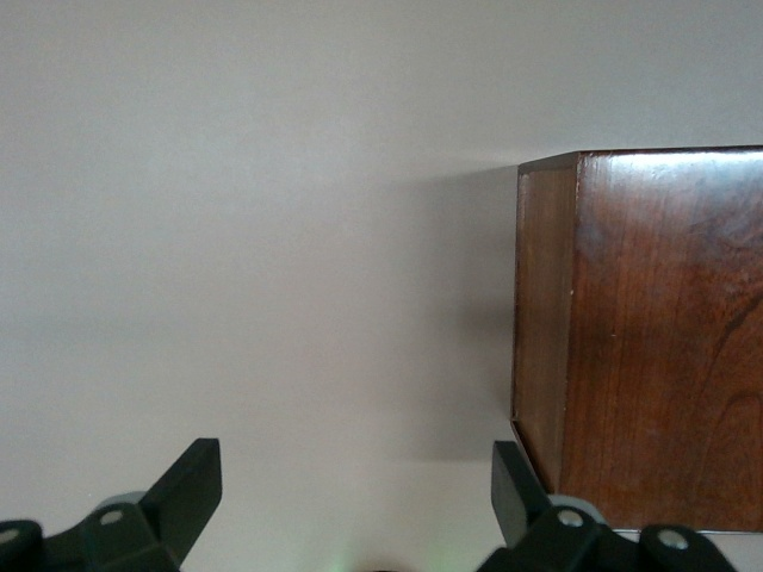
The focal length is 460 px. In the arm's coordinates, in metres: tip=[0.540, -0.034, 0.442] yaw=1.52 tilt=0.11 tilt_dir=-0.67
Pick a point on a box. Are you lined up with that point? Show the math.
Box: at (667, 333)
Going straight down, the gripper lands at: (398, 278)
Error right in the image ≈ 0.235 m
Error up in the image ≈ -0.017 m
Image right, in the arm's axes = (cos(yaw), sin(yaw)) = (cos(1.52), sin(1.52)) = (0.051, 0.999)
Image up, in the arm's axes = (-sin(yaw), cos(yaw)) = (-0.999, 0.051)
Move = error right * image right + error up * image up = 0.235 * (0.051, 0.999) + (-0.017) * (-0.999, 0.051) = (0.029, 0.234) m
Target = tip + move = (0.540, -0.034) + (0.029, 0.234) = (0.569, 0.200) m
Length of the move = sqrt(0.029^2 + 0.234^2) = 0.236 m
Lined up (within 0.02 m)? 0.236 >= 0.02, so no
